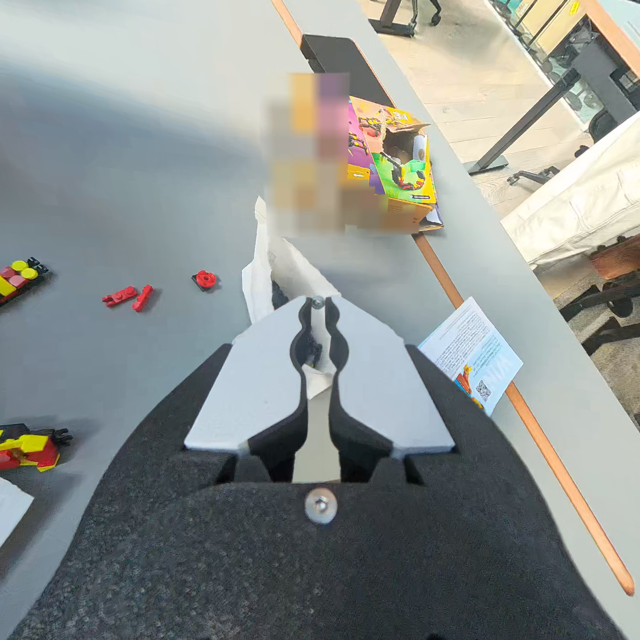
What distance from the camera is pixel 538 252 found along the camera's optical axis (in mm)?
1084

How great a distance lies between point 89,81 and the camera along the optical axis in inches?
10.33

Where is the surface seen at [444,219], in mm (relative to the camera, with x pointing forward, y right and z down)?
(370, 172, -139)

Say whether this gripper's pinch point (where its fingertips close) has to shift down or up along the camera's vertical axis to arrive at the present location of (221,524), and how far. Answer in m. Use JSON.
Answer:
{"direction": "down", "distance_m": 0.046}

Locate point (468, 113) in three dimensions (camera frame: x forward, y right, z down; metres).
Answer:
(1.942, 1.076, -1.491)

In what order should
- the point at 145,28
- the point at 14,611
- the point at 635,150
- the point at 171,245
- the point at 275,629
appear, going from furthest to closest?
the point at 635,150 > the point at 145,28 > the point at 171,245 > the point at 14,611 > the point at 275,629

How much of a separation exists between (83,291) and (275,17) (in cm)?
46.8

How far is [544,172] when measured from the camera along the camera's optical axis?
1.93 metres

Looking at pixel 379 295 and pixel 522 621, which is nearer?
pixel 522 621

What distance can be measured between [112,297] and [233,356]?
0.18 metres

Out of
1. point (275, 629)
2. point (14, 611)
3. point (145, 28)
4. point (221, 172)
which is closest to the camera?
point (275, 629)

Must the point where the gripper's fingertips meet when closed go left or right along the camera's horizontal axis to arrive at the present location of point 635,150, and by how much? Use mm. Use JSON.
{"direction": "right", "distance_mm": 959}

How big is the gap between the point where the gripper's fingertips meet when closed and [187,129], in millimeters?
273

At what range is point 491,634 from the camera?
1.44 inches

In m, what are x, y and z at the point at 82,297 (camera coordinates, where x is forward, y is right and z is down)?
(0.206, -0.182, -0.017)

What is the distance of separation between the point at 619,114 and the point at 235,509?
1678 mm

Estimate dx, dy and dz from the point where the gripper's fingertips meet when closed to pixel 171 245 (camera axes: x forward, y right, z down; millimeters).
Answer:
(96, -132, -56)

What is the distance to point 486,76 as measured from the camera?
224.0cm

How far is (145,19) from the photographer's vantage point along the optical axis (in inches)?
12.15

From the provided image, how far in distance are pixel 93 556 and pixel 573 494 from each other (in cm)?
43.2

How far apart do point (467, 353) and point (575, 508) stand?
199mm

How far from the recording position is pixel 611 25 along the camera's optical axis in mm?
920

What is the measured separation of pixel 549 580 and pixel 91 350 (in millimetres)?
257

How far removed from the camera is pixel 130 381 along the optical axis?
0.20 metres

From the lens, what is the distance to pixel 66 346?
0.634 ft

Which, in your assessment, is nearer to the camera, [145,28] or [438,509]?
[438,509]

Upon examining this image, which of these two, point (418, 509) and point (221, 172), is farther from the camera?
point (221, 172)
